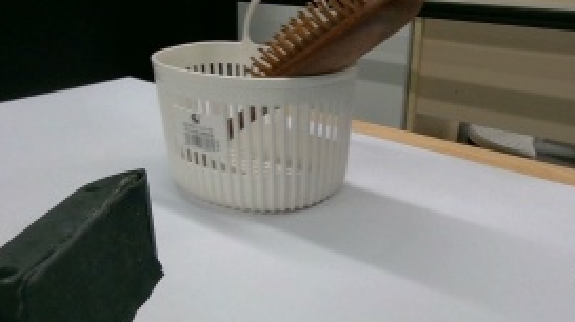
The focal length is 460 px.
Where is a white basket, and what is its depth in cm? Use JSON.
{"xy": [255, 129], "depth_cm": 30.3}
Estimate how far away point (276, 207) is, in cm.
32.8
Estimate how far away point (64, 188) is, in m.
0.36
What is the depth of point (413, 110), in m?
1.57
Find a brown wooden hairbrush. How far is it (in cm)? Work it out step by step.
Pixel: (354, 15)
Opposite edges: (313, 3), (356, 61)
Size in pixels = √((356 - 313)² + (61 - 3)²) = 72 px
Physical size ≈ 4.4 cm
Distance from the camera = focal length × physical size / size in pixels = 460 × 4.4 / 72 = 28.1 cm
